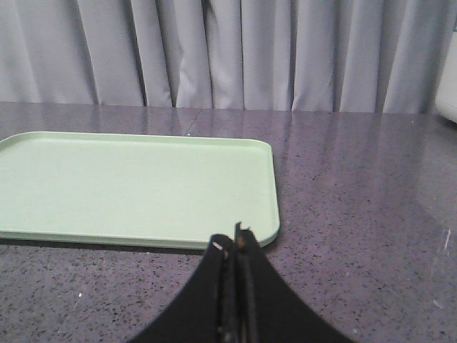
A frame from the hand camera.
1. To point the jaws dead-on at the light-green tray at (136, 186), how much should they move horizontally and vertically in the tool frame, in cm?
To line the gripper up with the light-green tray at (136, 186) in its own frame, it should move 10.4 centimeters to the left and 8.9 centimeters down.
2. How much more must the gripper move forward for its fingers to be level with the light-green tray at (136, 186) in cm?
About 25.7 centimeters, forward only.
